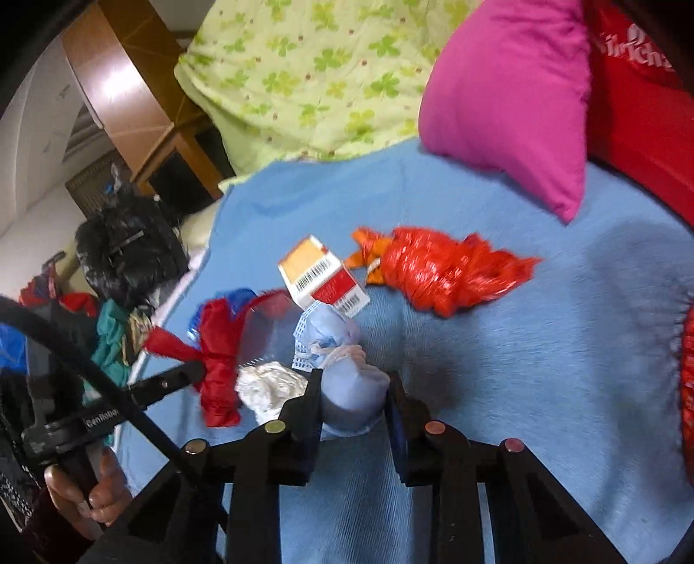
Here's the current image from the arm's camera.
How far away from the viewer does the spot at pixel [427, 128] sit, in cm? 35.2 centimetres
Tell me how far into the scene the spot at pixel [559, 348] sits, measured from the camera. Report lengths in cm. 12.7 centimetres
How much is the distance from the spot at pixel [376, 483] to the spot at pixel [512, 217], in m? 0.250 metres
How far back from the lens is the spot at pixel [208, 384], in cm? 19.2 centimetres
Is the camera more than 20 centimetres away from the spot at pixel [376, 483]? no
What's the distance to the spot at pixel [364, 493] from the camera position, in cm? 12.6 centimetres
